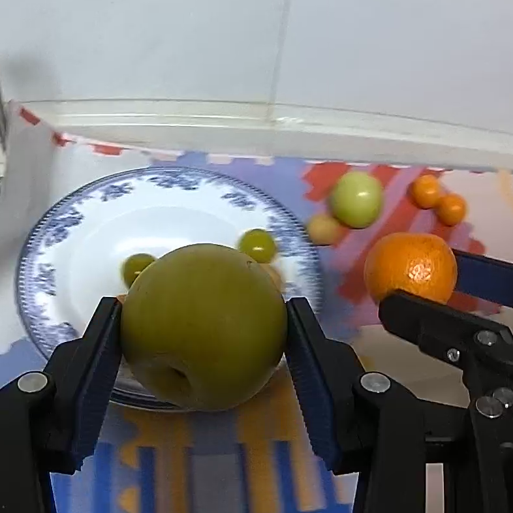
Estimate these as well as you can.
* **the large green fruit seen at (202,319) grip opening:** 4.5 centimetres.
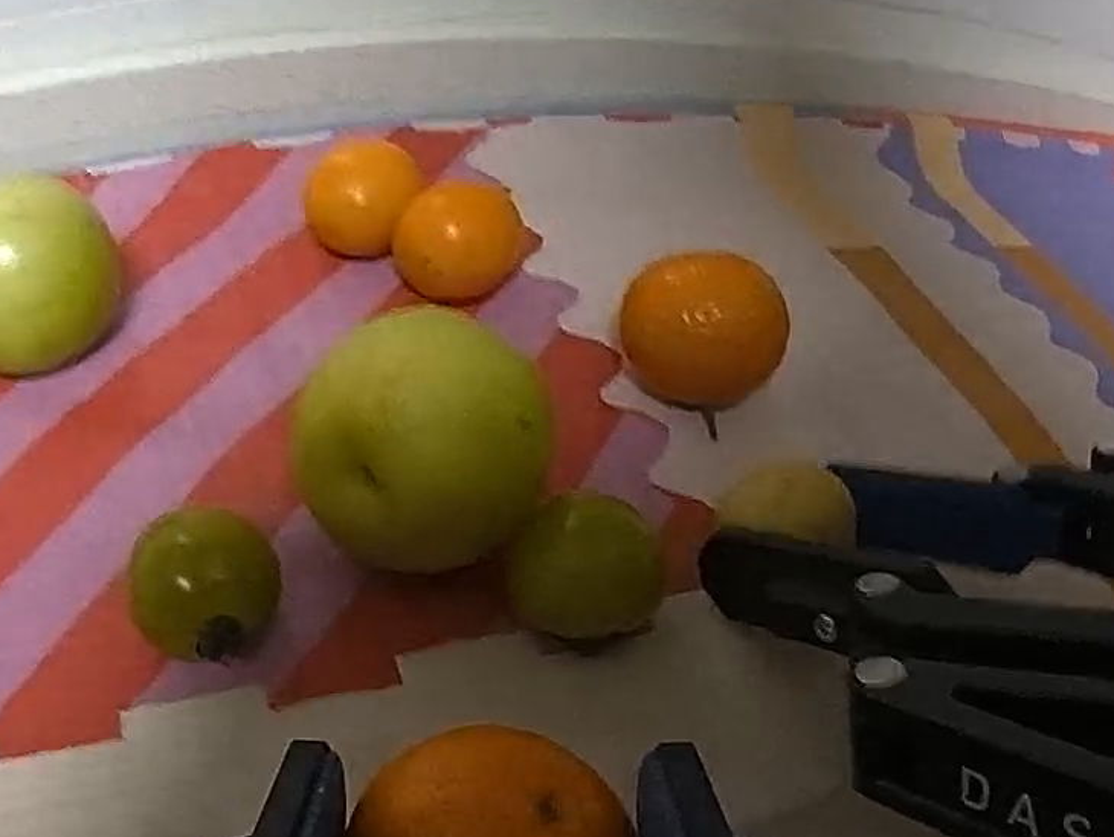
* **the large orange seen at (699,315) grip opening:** 4.0 centimetres.
